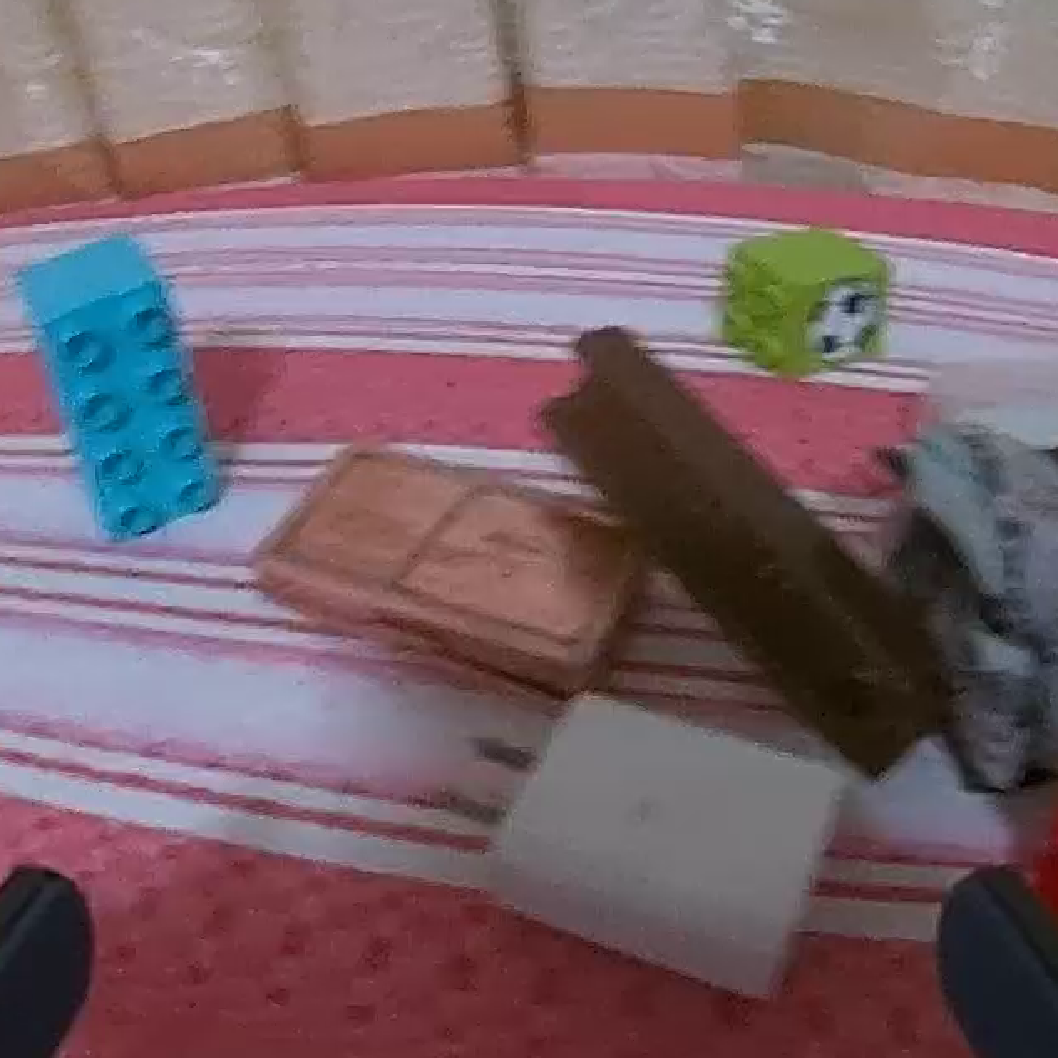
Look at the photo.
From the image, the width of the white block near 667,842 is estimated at 1.8 inches.
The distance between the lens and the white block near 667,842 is 5.7 inches.
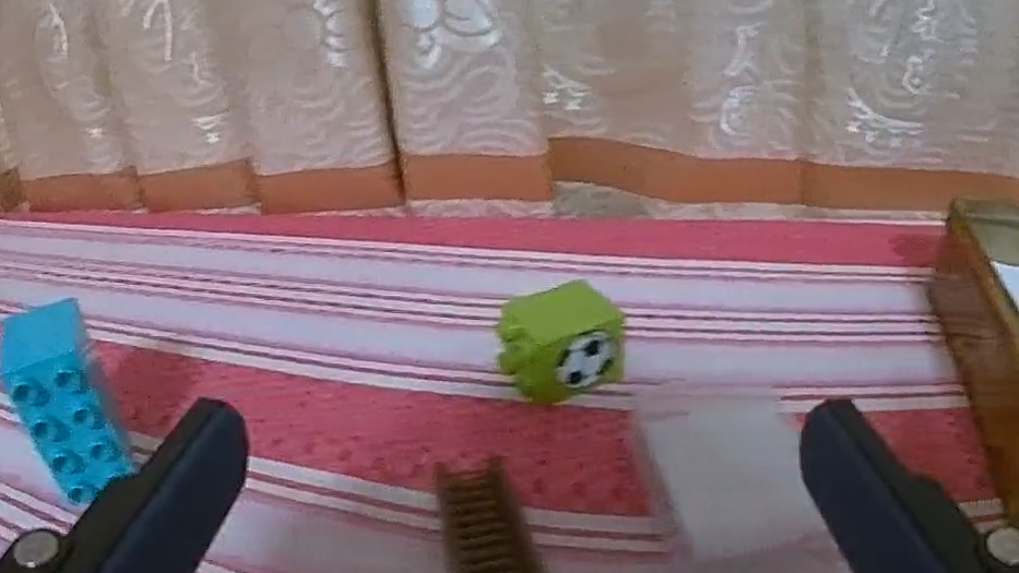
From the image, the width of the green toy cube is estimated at 2.0 inches.
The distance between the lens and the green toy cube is 9.5 inches.
